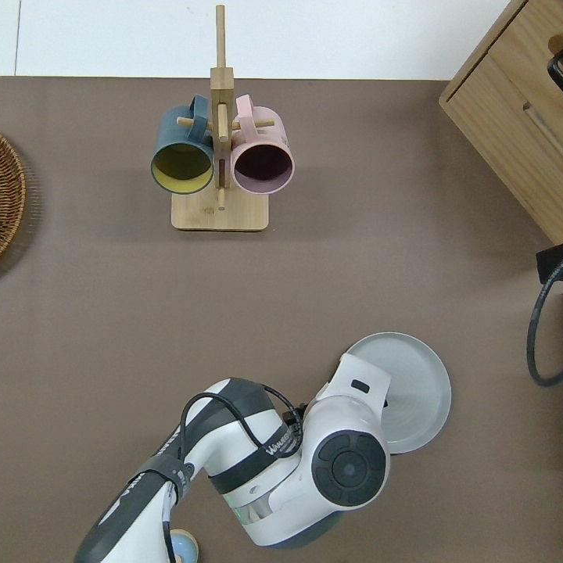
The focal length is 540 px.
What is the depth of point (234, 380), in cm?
57.8
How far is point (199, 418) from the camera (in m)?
0.532
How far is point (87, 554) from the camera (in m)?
0.424
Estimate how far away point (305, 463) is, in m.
0.509
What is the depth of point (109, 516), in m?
0.446
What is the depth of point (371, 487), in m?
0.493
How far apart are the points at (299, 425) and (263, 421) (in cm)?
20.9
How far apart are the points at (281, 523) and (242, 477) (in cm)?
5.7
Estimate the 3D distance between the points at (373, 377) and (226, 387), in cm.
18.9
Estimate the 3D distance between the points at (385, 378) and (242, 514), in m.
0.229
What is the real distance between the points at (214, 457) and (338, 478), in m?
0.125
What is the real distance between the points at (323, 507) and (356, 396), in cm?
16.2
